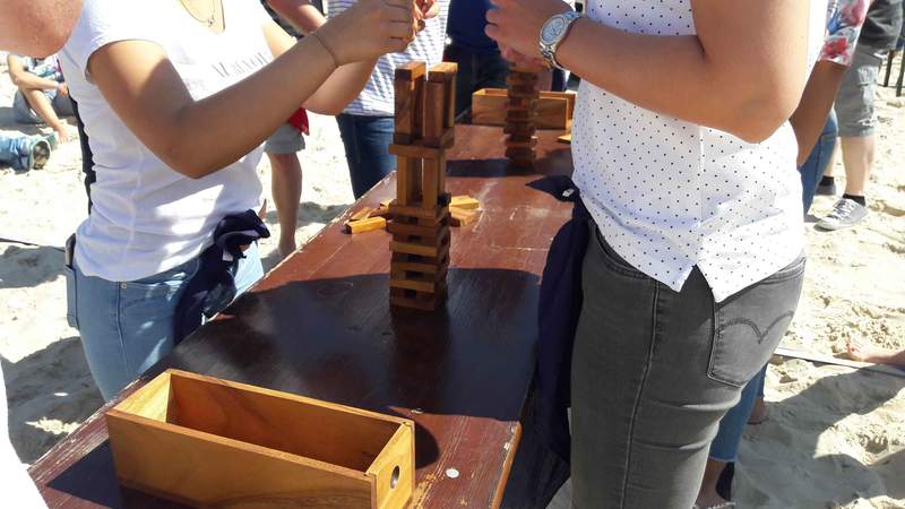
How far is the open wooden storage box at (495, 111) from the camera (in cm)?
266.6
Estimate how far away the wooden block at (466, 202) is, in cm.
195.6
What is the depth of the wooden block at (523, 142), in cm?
229.9
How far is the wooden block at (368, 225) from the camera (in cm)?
182.6
